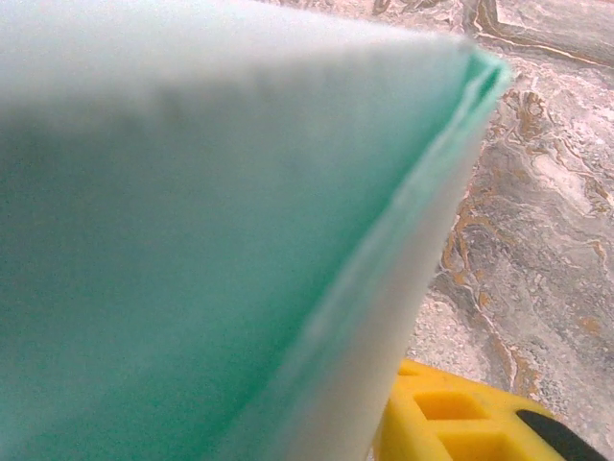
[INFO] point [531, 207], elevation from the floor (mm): 0
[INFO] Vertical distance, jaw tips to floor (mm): 109
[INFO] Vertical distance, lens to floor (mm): 207
